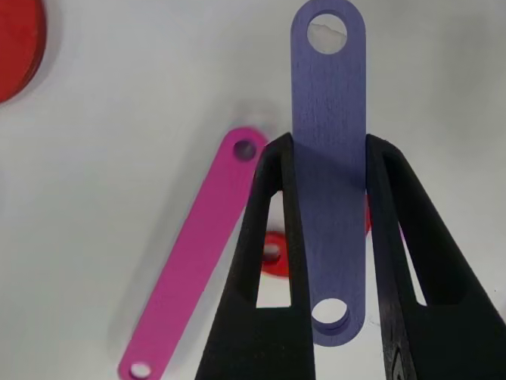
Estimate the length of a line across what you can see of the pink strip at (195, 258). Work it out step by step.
Real span ~ 1.9 cm
Opposite edges: (172, 248), (213, 267)
Span in pixels = sqrt((213 - 172)**2 + (267 - 248)**2) = 45 px
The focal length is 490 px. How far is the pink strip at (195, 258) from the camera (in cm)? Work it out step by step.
Depth = focal length * real span / span in pixels = 490 * 1.9 / 45 = 20.7 cm
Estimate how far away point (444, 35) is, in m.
0.20
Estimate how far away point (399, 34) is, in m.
0.20
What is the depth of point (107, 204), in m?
0.21
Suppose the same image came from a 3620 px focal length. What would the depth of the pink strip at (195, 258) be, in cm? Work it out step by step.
Depth = focal length * real span / span in pixels = 3620 * 1.9 / 45 = 152.8 cm
